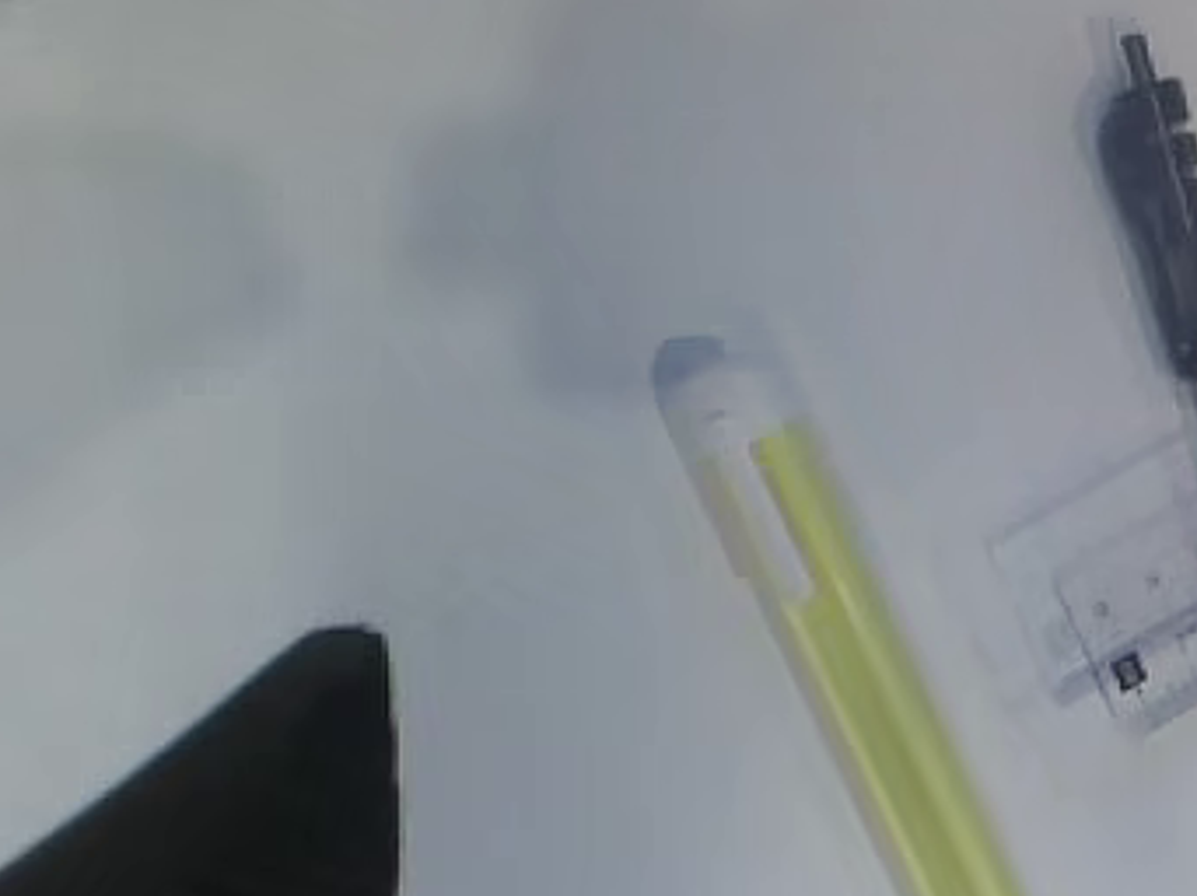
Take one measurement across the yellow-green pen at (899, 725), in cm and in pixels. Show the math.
Actual span ≈ 1.7 cm
Edges: (833, 758), (937, 708)
Span in the image = √((937 - 833)² + (758 - 708)²) = 115 px
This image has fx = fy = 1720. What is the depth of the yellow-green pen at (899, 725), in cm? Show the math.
Distance from the camera = focal length × actual span / span in the image = 1720 × 1.7 / 115 = 25.4 cm
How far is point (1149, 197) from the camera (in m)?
0.28
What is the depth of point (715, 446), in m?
0.26
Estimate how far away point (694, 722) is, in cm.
25.3
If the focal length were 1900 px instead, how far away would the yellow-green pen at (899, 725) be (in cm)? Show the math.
Distance from the camera = focal length × actual span / span in the image = 1900 × 1.7 / 115 = 28.1 cm
